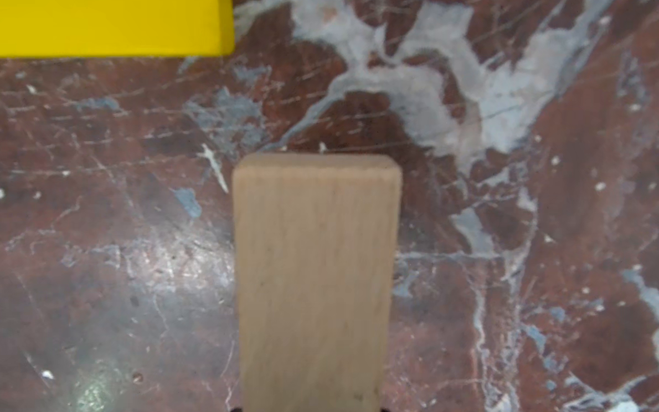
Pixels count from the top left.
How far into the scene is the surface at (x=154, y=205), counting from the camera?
10cm.
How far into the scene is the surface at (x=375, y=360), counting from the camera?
7cm.
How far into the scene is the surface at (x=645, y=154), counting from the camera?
10cm.
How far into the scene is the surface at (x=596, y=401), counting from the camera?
13cm.
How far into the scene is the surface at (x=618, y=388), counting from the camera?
13cm.
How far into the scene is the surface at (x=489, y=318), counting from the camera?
12cm.
